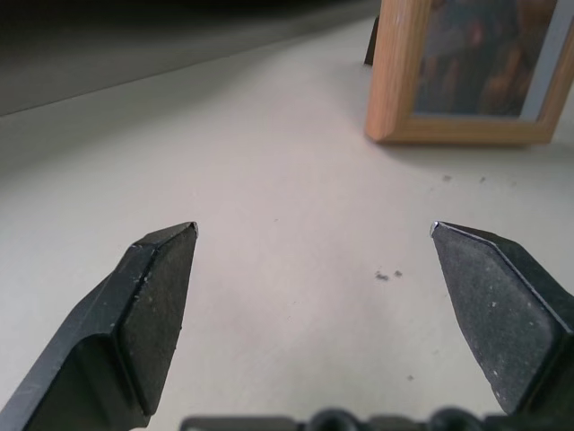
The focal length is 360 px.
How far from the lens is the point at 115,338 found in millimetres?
59

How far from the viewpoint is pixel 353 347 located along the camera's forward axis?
0.129 m

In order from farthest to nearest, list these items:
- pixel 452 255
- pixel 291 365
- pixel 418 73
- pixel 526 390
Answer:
pixel 418 73 > pixel 291 365 > pixel 452 255 > pixel 526 390

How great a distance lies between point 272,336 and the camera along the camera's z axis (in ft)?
0.417

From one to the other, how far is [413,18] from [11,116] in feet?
0.759

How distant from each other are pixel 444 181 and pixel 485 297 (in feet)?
0.438

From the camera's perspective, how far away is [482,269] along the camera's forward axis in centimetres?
7.9

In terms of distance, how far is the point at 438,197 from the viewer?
0.620ft

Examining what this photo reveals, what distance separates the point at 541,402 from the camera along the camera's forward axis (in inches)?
2.53

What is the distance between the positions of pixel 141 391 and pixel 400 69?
7.43 inches

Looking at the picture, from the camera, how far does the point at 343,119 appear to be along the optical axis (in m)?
0.226

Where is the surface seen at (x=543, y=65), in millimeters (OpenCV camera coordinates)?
(153, -91, 209)

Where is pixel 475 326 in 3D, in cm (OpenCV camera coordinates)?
(4.3, 2.5, 8.0)

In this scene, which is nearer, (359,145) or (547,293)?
(547,293)

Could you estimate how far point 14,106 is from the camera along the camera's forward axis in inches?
8.27

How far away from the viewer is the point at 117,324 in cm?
6.0

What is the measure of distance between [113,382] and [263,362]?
0.065 m

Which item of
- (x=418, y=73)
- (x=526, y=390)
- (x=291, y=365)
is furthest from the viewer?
(x=418, y=73)

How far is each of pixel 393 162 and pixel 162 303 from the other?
0.163 metres

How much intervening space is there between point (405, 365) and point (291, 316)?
0.146 feet

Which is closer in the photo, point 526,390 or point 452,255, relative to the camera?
point 526,390

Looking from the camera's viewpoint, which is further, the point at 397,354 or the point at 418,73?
the point at 418,73

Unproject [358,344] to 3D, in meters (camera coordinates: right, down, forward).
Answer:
(0.026, 0.047, 0.129)
